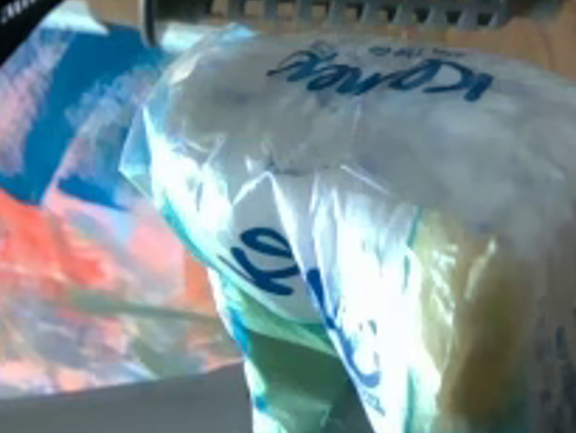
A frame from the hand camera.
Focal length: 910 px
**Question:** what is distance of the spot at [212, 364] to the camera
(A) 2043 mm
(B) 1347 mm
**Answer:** (B) 1347 mm

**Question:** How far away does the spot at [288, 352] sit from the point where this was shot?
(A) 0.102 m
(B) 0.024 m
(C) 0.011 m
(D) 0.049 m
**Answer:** (A) 0.102 m

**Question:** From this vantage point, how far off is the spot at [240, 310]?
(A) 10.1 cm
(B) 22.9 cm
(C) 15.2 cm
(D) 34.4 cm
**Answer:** (A) 10.1 cm

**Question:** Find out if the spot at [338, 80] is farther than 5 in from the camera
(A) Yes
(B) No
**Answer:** (B) No

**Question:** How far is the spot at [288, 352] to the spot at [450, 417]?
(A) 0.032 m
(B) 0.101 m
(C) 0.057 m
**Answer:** (A) 0.032 m

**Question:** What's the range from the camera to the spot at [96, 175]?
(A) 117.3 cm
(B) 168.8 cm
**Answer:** (A) 117.3 cm

